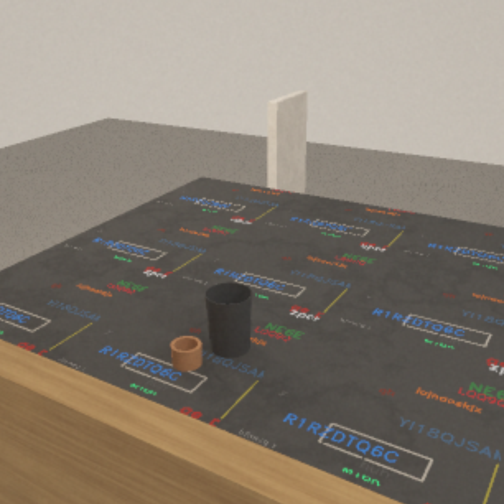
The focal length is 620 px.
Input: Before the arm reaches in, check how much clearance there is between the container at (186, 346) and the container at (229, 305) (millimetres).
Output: 20 mm.
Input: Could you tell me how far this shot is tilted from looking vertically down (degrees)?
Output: 66°.
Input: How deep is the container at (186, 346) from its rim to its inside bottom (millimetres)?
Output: 24 mm.
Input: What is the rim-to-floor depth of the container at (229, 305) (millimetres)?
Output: 83 mm.
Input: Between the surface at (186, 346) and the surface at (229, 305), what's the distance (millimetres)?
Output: 98 mm.
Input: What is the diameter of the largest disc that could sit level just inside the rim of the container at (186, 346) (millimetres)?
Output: 34 mm.
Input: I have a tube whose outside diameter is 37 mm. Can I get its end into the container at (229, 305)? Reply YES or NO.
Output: YES.
